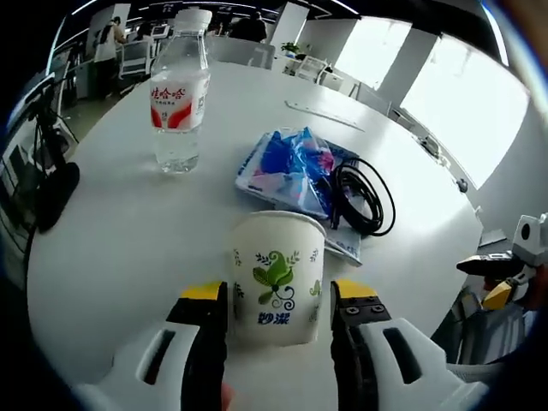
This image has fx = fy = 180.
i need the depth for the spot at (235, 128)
~278 mm.
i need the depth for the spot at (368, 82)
~2656 mm.
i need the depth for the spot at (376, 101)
~1277 mm.
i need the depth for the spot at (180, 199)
~166 mm.
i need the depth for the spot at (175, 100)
~113 mm.
